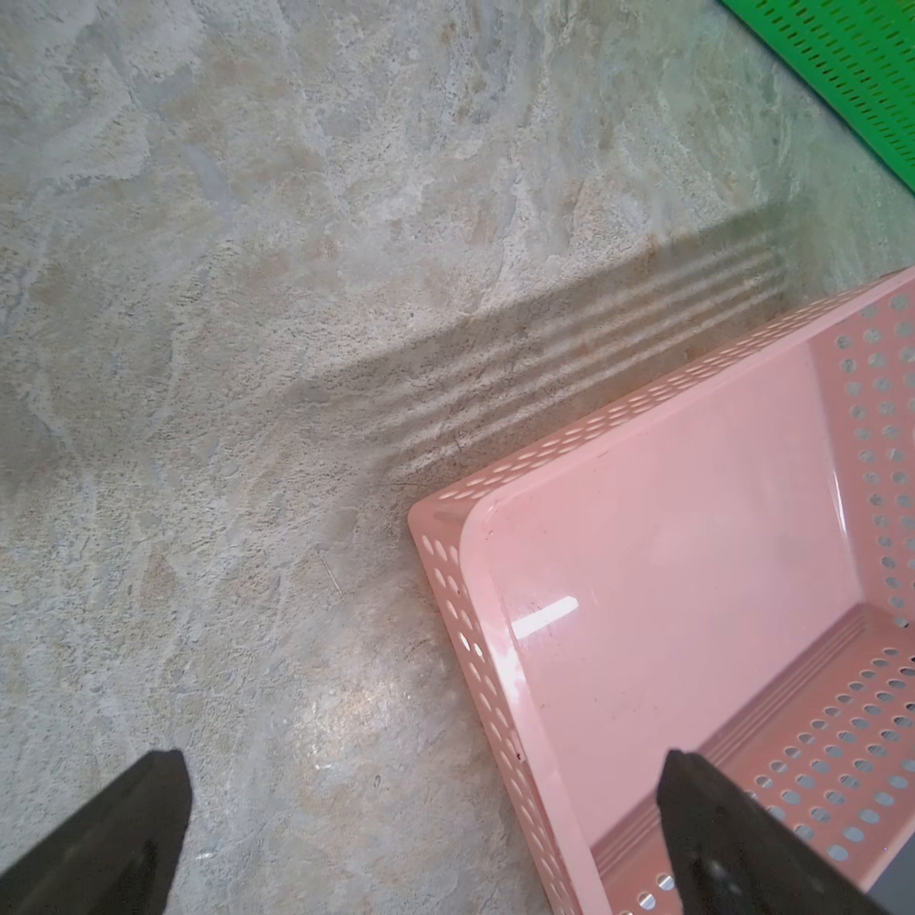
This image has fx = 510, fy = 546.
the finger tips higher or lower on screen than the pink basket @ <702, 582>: Lower
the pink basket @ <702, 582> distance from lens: 30.8cm
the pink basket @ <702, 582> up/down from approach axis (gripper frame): Down: 10.5cm
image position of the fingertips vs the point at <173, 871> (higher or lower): Higher
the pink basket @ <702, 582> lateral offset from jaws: Right: 16.5cm
